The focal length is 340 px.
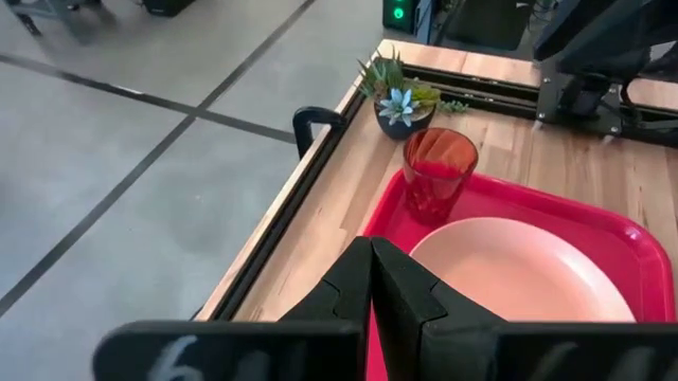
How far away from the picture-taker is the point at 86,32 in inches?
111.20

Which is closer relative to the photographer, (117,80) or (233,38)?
(117,80)

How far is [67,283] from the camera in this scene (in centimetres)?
146.1

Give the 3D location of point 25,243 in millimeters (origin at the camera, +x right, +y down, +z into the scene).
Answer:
(-1488, 239, 1601)

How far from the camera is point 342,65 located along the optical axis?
227.8 cm

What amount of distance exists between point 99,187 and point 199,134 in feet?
1.903

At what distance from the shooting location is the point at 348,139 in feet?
2.015

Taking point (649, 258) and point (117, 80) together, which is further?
point (117, 80)

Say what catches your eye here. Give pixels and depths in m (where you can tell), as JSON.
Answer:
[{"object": "small potted plant", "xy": [400, 101], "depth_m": 0.523}, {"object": "red cup", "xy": [439, 168]}]

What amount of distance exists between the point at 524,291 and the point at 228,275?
1.245ft

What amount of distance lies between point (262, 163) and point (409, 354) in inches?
70.62

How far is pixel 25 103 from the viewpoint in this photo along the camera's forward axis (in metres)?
2.287

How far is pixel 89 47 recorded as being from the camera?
2.676 meters

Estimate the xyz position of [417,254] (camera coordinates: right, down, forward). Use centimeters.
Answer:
(9.6, 7.7, 43.2)

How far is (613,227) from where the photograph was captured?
0.452m

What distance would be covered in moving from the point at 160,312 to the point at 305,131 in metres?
1.135

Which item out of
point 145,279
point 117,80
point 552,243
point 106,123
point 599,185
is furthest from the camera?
point 117,80

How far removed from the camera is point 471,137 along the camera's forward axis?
0.592 m
